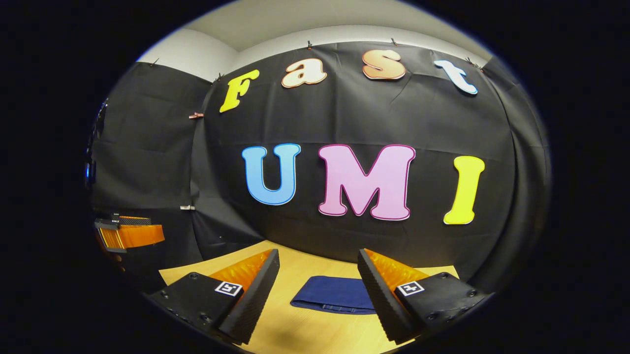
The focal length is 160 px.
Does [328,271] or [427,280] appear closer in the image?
[427,280]

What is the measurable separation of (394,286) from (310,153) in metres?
0.63

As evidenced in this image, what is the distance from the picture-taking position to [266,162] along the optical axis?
29.16 inches

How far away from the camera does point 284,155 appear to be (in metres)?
0.70

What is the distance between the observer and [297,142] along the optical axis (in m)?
0.68

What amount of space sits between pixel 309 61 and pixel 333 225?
102.2 centimetres

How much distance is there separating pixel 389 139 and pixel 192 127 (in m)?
1.41

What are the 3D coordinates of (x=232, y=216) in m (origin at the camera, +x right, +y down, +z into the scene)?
(-0.552, 0.263, 0.913)

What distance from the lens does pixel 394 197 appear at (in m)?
0.53

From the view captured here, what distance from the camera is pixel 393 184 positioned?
52.8 centimetres

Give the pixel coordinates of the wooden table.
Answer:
(305,334)

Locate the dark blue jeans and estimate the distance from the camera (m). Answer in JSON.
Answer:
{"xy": [330, 298], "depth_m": 0.400}

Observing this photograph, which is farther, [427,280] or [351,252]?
[351,252]

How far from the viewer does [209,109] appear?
0.98 meters

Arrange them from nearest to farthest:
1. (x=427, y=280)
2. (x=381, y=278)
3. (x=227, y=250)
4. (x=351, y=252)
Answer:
(x=427, y=280) → (x=381, y=278) → (x=351, y=252) → (x=227, y=250)

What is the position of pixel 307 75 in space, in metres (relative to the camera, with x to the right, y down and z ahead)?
(-0.046, -0.651, 0.678)

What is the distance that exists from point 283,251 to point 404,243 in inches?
25.48

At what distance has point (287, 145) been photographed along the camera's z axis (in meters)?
0.69

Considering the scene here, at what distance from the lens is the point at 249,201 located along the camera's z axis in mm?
816
